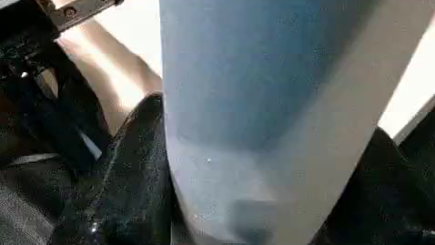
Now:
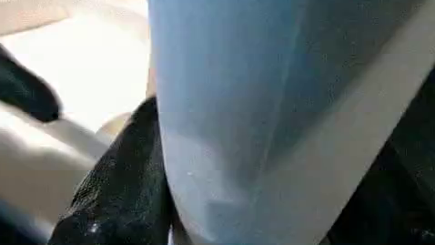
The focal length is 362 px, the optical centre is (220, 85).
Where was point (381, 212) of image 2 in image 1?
on the gripper
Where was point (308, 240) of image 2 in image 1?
on the gripper
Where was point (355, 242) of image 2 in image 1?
on the gripper
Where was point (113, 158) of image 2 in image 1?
on the gripper
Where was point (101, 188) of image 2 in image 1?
on the gripper
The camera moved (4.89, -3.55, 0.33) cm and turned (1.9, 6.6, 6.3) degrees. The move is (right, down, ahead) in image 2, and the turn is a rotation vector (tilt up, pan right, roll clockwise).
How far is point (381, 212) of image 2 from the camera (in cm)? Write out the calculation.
Match in image 1: it moves with the camera, so can't triangulate
Depth by eye: about 6.7 cm
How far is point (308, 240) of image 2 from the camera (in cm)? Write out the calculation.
Match in image 1: it moves with the camera, so can't triangulate
Depth by eye: about 7.8 cm
